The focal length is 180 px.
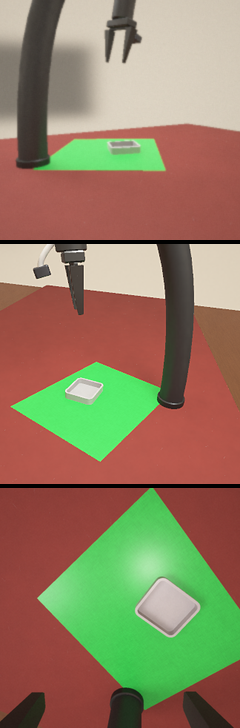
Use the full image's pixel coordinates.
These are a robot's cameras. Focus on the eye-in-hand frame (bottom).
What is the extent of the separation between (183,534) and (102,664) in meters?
0.351

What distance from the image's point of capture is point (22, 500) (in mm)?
353

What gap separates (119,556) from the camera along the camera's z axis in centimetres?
36.5

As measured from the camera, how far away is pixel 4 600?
0.429 m

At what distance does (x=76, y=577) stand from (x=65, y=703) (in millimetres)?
368

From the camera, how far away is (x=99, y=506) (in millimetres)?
340

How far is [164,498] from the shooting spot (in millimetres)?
324

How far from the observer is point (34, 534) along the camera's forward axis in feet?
1.217

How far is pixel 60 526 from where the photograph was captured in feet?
1.181

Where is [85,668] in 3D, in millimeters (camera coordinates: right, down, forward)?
(-90, 158, 465)

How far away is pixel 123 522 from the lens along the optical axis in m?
0.344

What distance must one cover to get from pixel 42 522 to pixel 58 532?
3.7 cm

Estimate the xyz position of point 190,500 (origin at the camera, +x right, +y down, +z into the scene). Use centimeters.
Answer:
(12.8, -19.4, 32.0)

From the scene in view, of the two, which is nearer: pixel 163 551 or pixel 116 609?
pixel 163 551

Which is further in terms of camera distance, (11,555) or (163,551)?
(11,555)

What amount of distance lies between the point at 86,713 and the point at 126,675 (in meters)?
0.182

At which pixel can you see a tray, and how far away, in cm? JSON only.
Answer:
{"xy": [166, 607], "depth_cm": 38.4}

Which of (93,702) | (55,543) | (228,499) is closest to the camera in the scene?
(228,499)
